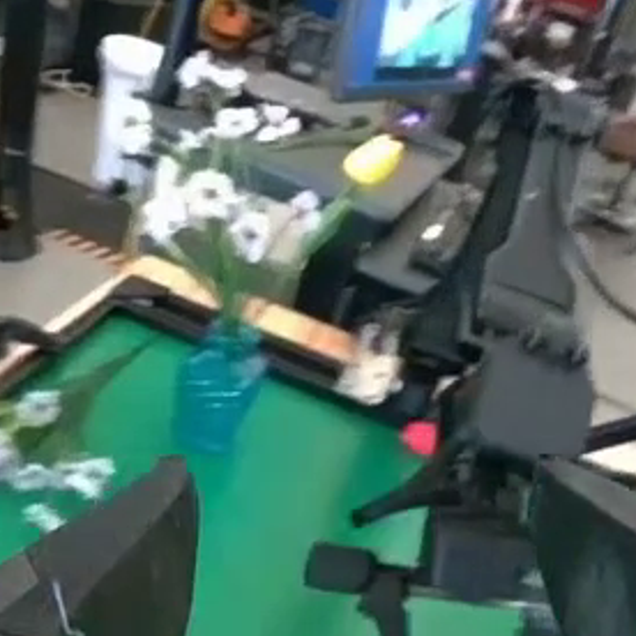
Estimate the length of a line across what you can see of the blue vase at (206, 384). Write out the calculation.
Real span ≈ 7.4 cm
Opposite edges: (178, 372), (252, 403)
Span in pixels = √((252 - 178)² + (403 - 372)²) = 80 px
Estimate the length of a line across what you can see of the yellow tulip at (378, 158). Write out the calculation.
Real span ≈ 5.3 cm
Opposite edges: (348, 179), (402, 143)
Span in pixels = √((402 - 348)² + (179 - 143)²) = 65 px
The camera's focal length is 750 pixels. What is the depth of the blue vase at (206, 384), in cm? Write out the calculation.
Depth = focal length × real span / span in pixels = 750 × 7.4 / 80 = 69.4 cm
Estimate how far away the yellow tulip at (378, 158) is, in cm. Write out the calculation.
Depth = focal length × real span / span in pixels = 750 × 5.3 / 65 = 61.2 cm
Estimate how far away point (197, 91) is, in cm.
117.6
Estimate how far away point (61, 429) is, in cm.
66.2
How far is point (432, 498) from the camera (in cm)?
44.0
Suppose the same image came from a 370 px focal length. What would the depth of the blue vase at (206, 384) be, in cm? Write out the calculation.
Depth = focal length × real span / span in pixels = 370 × 7.4 / 80 = 34.2 cm
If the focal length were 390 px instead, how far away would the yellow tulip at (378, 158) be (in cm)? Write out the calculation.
Depth = focal length × real span / span in pixels = 390 × 5.3 / 65 = 31.8 cm
